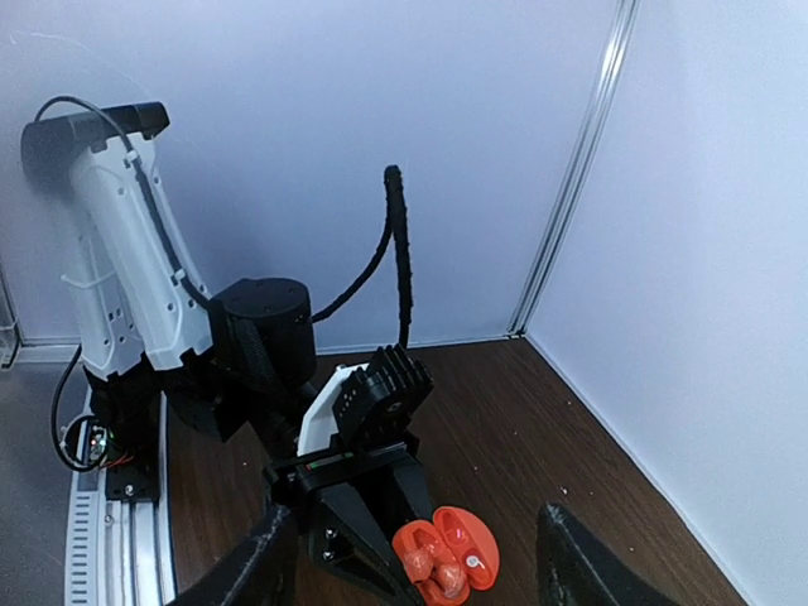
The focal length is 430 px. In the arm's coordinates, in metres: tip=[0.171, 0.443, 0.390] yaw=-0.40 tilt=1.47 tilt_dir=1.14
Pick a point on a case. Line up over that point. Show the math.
Case: at (448, 561)
Where the gripper would land: below the picture
Offset right in the picture ≈ 0.038 m
Offset up in the picture ≈ 0.039 m
Picture right, in the arm's axes = (cos(yaw), sin(yaw)) = (cos(-0.40), sin(-0.40)) = (0.921, -0.389)
Picture up, in the arm's axes = (-sin(yaw), cos(yaw)) = (0.389, 0.921)
Move = offset right × picture right + offset up × picture up = 0.038 × (0.921, -0.389) + 0.039 × (0.389, 0.921) = (0.050, 0.021) m
New position = tip + move = (0.171, 0.443) + (0.050, 0.021) = (0.221, 0.464) m
Distance to move = √(0.050² + 0.021²) = 0.054 m
Lined up already (within 0.02 m)? 0.054 ≥ 0.02, so no
